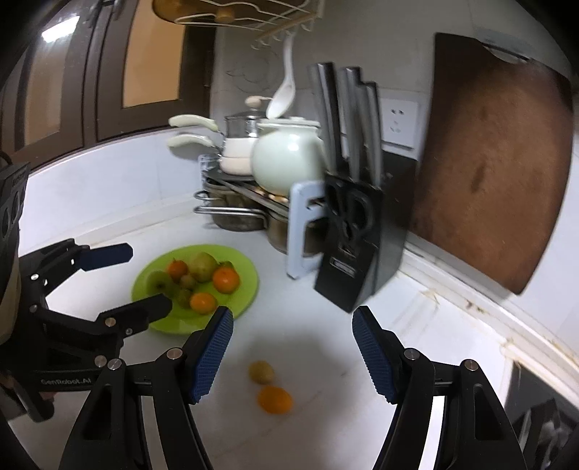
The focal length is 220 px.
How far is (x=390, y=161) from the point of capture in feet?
0.842

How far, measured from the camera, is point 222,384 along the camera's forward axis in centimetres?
21.8

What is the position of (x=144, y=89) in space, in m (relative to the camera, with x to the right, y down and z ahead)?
(-0.420, -0.452, 0.406)

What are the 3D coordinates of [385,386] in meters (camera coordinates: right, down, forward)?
(0.036, 0.053, 0.068)

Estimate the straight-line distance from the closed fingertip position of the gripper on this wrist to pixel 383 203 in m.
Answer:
0.161

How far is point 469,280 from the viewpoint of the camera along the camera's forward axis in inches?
12.75

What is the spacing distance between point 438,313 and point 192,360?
0.399m

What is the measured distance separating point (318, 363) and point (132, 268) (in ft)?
1.307

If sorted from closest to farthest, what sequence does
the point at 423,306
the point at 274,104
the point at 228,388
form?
the point at 228,388, the point at 423,306, the point at 274,104

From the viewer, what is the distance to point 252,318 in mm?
311

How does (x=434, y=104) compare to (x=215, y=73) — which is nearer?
(x=434, y=104)

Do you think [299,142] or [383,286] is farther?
[383,286]

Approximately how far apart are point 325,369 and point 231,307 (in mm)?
156

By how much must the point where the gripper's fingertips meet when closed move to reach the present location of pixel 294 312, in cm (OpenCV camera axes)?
(0.1, 6.0, 20.0)

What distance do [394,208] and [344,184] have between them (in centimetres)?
7.5

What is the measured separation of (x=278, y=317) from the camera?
12.48 inches

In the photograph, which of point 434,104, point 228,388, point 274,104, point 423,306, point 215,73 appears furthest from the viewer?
point 215,73

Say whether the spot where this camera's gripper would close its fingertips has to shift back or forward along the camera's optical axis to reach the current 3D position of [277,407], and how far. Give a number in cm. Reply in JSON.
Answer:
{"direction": "forward", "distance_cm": 5.4}

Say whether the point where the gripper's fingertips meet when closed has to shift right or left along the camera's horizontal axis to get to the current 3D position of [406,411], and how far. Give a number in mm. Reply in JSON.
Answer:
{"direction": "right", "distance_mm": 33}

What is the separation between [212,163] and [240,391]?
55.3cm

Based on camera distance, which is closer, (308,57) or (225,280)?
(225,280)

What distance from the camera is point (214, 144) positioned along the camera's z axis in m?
0.496

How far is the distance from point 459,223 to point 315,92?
11.65 inches

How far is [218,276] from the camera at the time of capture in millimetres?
330

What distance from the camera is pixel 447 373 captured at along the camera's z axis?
0.064 metres

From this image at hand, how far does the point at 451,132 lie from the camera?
0.251m

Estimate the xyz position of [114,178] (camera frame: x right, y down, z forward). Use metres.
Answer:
(-0.461, -0.183, 0.422)
